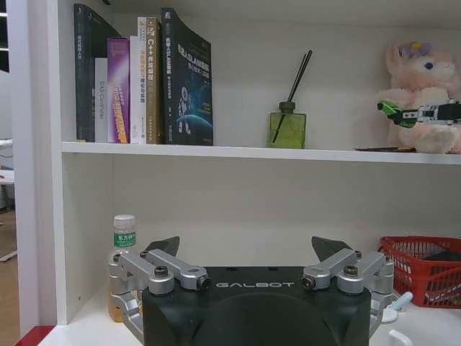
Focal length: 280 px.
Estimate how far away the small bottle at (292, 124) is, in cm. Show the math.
True span ≈ 9.0 cm
Edge pixels: (269, 123), (305, 126)
Span in pixels = √((305 - 269)² + (126 - 123)²) = 36 px
Depth = focal length × true span / span in pixels = 280 × 9.0 / 36 = 70.0 cm
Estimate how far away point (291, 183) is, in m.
0.759
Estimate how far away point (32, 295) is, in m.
0.771
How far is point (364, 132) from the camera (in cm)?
75.2
